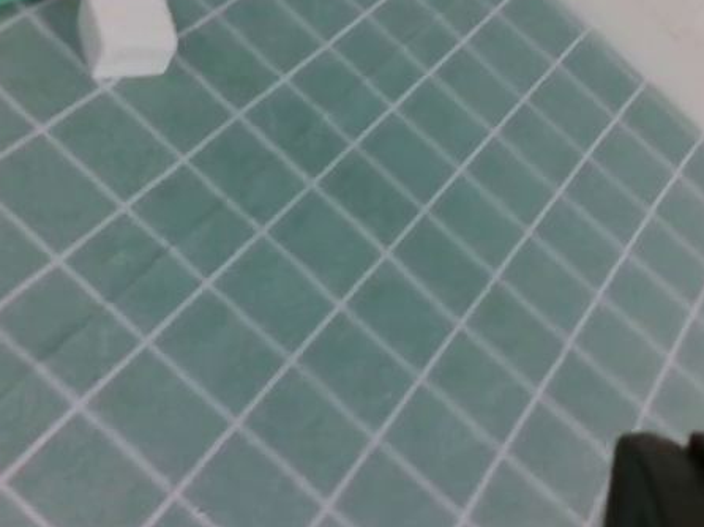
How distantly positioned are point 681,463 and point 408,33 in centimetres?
45.5

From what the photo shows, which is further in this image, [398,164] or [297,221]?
[398,164]

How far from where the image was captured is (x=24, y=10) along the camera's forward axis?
420 millimetres

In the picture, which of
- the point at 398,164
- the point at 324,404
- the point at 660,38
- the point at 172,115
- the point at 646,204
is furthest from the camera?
the point at 660,38

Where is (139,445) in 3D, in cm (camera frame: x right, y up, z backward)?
(-8.0, -6.9, -35.8)

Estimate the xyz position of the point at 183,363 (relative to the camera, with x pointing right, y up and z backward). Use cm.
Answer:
(-6.8, -4.1, -38.2)

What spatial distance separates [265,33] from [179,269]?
150 millimetres

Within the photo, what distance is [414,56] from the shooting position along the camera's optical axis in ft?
1.737

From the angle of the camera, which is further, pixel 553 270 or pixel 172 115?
pixel 553 270

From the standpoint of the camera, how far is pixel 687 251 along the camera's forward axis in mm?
562

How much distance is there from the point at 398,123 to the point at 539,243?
0.097m

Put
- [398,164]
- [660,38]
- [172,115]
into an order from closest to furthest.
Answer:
[172,115] < [398,164] < [660,38]

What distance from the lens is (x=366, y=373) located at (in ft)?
1.384

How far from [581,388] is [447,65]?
193 mm

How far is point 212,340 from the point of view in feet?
1.288

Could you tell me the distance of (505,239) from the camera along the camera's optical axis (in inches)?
19.67

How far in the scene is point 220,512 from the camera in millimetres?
362

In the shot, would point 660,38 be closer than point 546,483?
No

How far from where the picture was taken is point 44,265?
0.372 m

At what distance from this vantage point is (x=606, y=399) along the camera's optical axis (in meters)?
0.481

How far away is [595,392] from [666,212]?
0.472 ft

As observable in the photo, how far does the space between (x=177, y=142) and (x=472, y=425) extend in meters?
0.185

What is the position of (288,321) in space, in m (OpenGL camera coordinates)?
(-0.028, -0.025, -0.414)
